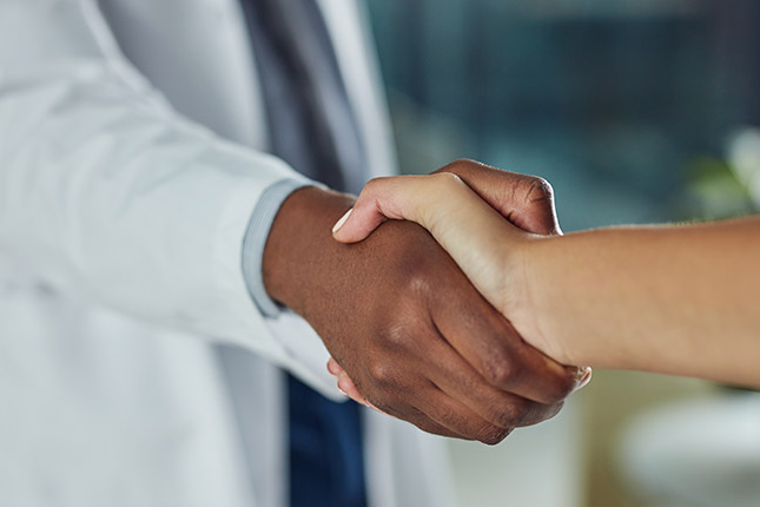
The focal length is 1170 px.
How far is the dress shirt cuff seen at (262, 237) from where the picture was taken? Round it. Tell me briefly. 25 in or so.
